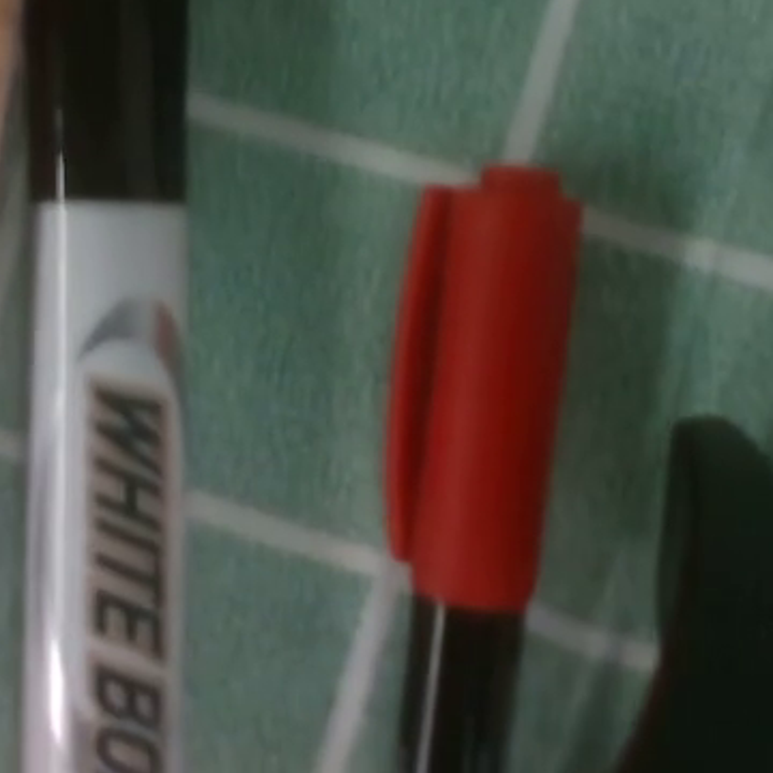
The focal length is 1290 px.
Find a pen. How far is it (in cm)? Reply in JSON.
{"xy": [494, 245], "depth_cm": 12.3}
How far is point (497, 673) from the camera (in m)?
0.13
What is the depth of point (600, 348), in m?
0.13
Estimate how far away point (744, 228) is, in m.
0.13
